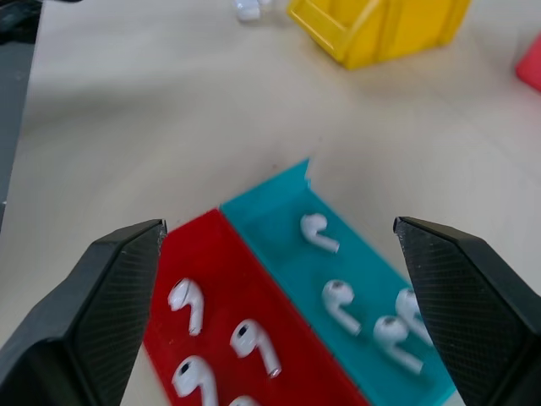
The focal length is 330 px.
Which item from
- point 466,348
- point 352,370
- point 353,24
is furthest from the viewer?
point 353,24

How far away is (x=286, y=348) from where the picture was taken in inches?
7.26

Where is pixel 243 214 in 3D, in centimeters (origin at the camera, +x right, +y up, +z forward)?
(-1.5, -0.8, 22.8)

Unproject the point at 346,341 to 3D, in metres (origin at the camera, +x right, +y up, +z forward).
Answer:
(0.045, -0.078, 0.186)

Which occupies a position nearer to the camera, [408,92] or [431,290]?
[431,290]

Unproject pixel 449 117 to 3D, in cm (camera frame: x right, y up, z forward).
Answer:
(17.8, 8.2, 31.9)

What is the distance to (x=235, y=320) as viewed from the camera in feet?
0.643

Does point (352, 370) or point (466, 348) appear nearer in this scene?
point (466, 348)

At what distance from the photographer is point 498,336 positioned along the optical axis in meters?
0.061

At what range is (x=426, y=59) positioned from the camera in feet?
1.257

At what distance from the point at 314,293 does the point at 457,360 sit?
135mm

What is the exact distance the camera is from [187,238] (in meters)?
0.211

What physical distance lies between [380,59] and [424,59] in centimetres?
6.3

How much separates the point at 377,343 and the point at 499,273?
13.4 centimetres

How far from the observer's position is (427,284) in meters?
0.086

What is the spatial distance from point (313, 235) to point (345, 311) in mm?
54

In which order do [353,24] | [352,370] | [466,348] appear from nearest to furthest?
[466,348] < [352,370] < [353,24]

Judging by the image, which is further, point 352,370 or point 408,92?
point 408,92

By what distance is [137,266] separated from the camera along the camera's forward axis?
0.263 ft

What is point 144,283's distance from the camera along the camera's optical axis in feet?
0.275

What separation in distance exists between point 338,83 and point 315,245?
0.213m

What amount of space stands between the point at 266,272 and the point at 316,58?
0.295 m

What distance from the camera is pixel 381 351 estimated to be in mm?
180
